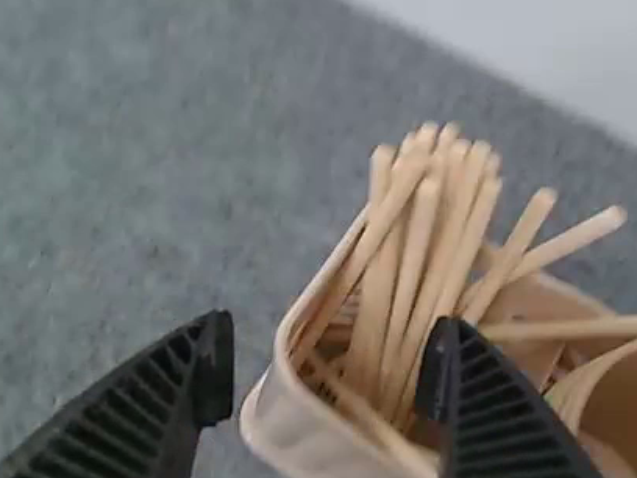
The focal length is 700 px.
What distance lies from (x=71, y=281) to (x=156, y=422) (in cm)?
28.4

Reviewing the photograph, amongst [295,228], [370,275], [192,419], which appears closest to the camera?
[192,419]

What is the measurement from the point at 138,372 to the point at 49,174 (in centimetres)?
31.3

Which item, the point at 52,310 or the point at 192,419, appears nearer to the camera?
the point at 192,419

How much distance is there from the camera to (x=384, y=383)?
237 millimetres

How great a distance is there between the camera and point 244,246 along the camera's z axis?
0.391 m

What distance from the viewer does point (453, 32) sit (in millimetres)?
458

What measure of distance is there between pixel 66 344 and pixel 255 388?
0.097 m

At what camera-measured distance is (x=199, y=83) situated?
0.442 metres

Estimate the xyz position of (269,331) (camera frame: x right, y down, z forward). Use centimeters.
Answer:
(-2.6, 4.9, 37.0)

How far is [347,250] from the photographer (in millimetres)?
219

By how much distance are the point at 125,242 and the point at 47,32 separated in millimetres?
162

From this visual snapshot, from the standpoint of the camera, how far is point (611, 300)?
419 mm

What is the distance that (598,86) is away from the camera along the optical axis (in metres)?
0.438

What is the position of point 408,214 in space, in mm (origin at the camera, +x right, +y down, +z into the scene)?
(27, -7, 211)

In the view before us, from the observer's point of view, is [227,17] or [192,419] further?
[227,17]

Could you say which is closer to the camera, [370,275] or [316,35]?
[370,275]

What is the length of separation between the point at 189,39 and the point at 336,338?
28.4 cm

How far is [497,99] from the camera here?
0.477m

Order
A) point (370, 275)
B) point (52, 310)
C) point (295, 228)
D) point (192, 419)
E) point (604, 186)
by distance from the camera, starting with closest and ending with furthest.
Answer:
point (192, 419), point (370, 275), point (52, 310), point (295, 228), point (604, 186)

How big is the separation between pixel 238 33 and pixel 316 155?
0.356 feet

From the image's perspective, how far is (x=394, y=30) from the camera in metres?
0.491

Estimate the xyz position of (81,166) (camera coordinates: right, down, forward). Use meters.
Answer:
(-0.135, -0.042, 0.398)
